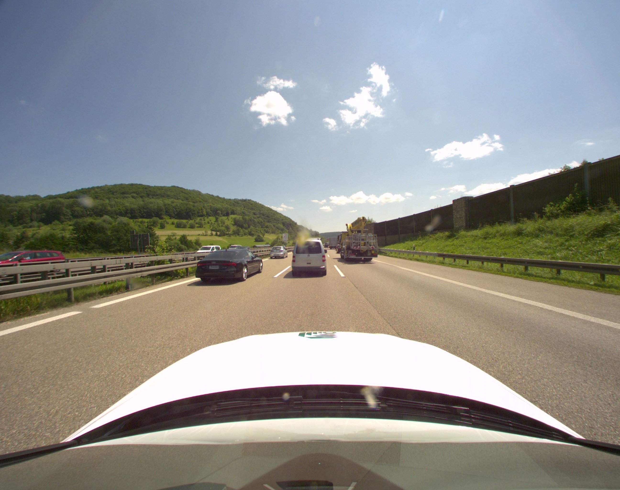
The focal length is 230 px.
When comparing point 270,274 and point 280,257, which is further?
point 280,257

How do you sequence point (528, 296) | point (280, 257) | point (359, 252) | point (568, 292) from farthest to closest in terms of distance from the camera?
point (280, 257)
point (359, 252)
point (568, 292)
point (528, 296)

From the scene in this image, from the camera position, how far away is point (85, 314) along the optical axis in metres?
5.34

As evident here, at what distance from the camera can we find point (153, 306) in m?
6.05

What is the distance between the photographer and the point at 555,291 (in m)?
6.94

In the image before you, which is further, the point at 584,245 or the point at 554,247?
the point at 554,247

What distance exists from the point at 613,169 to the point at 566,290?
10.9m

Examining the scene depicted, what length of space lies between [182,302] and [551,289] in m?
10.9

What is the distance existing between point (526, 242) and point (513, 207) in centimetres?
577

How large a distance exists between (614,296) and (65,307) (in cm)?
1501

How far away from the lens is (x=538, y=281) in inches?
343

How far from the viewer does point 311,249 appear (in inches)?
447

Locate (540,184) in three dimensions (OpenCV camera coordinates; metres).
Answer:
(15.69, -4.07, 16.06)

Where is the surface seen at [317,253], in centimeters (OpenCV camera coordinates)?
(16, 46, 1094)

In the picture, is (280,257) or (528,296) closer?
(528,296)

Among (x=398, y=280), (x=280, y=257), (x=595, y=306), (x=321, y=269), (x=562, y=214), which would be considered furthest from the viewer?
(x=280, y=257)

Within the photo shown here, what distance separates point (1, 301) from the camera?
5.35m

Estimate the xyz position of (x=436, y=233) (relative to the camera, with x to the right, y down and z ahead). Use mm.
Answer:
(15385, -1272, 29186)

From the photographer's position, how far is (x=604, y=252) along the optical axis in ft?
33.0

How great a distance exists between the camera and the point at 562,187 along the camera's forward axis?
1472cm

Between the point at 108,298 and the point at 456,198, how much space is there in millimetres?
28815

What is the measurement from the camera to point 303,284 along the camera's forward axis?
9.13 metres

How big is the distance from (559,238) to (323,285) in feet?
44.7
